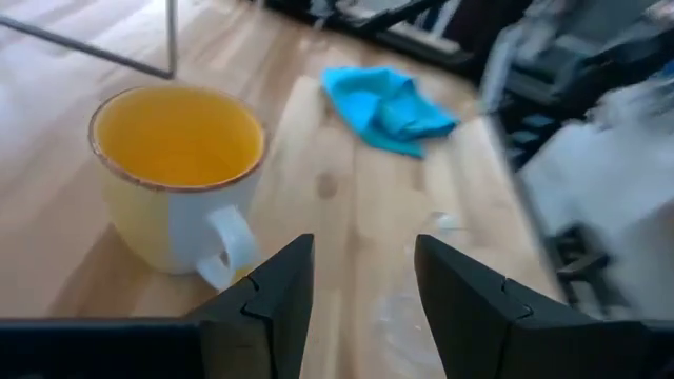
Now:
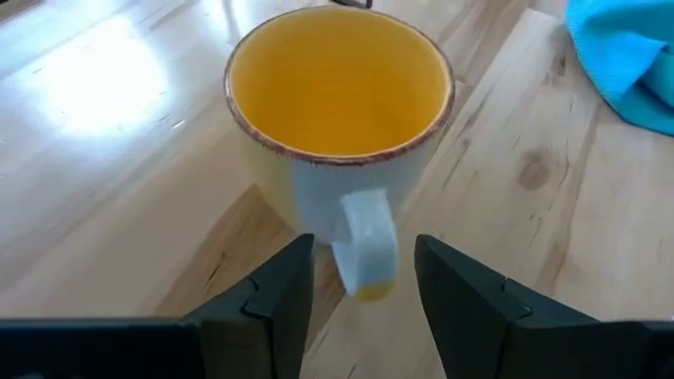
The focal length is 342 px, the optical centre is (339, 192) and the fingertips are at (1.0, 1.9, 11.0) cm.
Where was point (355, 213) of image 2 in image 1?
[222, 225]
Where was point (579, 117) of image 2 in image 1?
[346, 146]
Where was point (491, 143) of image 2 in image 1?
[295, 171]
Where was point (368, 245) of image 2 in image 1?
[237, 248]
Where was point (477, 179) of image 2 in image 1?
[291, 197]
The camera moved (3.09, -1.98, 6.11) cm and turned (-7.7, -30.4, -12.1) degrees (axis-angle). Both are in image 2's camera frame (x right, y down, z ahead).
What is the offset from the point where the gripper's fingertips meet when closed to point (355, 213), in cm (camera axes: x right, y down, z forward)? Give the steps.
Same point in image 1: (222, 225)
Lens distortion: small
Corrected for the turn = (222, 225) rotated by (7.7, 30.4, 12.1) degrees = (408, 173)
Parallax in x = 408 - 355 = 53 px
Pixels from centre = 408 - 339 = 69 px
Depth = (focal length × move right - pixels from centre × move ahead) / parallax = (342 × 3.09 - 69 × 6.11) / 53 = (1056.78 - 421.59) / 53 = 635.19 / 53 = 12.0 cm
Right of the camera = (x - centre x) × depth / focal length = (355 - 339) × 12.0 / 342 = 0.6 cm
Down from the camera = (y - centre y) × depth / focal length = (213 - 192) × 12.0 / 342 = 0.7 cm
Offset = (right, down, depth) - fingertips = (0.6, 0.7, 12.0) - (1.0, 1.9, 11.0) = (-0.4, -1.2, 1.0) cm
Between the fingers? maybe
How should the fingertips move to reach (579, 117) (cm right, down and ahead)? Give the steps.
Same point in image 1: (346, 146)
Lens distortion: small
Corrected for the turn = (346, 146) rotated by (7.7, 30.4, 12.1) degrees = (570, 109)
Parallax in x = 570 - 579 = -9 px, too small to triangulate
Estimated depth ≈ 27.4 cm
Right of the camera ≈ 19.5 cm
Down from the camera ≈ -6.1 cm
Offset = (right, down, depth) - fingertips = (19.5, -6.1, 27.4) - (1.0, 1.9, 11.0) = (18.5, -8.0, 16.4) cm
Between the fingers? no
